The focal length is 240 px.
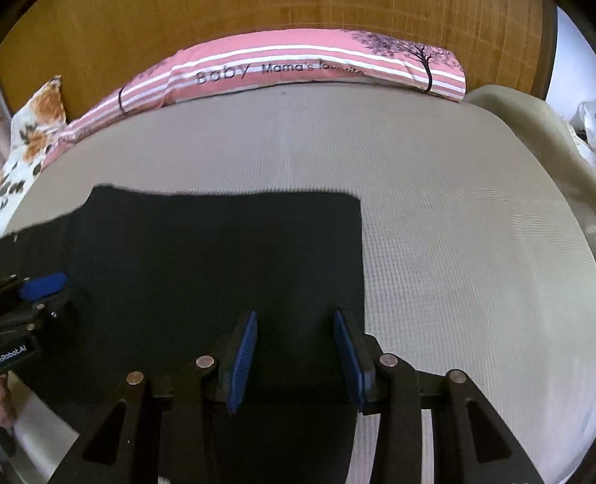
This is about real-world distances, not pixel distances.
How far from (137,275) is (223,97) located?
33.7 cm

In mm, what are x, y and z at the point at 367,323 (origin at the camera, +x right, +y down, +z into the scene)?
(41, 47, 130)

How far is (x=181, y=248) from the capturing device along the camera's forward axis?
157 millimetres

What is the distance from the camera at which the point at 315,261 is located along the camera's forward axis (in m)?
0.143

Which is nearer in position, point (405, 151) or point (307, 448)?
point (307, 448)

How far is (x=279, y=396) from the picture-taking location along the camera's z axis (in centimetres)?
10.0

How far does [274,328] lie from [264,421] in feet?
0.167

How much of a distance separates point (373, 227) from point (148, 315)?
167mm

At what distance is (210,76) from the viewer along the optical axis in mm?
317

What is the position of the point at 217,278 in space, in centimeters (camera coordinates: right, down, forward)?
(-5.0, 2.2, 14.2)

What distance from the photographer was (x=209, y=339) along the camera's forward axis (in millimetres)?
121

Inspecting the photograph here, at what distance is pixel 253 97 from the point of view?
329mm

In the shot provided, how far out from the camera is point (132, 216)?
182 millimetres

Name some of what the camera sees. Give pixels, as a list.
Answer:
- beige blanket [549, 144]
- floral pillow [24, 144]

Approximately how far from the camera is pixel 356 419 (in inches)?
3.67

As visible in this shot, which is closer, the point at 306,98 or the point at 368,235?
the point at 368,235

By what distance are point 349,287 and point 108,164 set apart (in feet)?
1.237

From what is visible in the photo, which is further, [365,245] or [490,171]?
[490,171]
